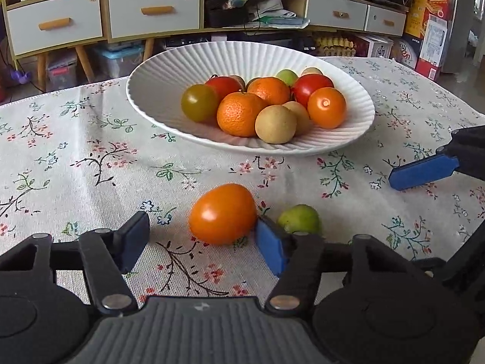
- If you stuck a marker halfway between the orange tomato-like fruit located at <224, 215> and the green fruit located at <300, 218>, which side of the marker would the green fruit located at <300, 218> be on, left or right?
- right
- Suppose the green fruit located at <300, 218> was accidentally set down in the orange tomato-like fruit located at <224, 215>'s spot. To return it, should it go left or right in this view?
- right
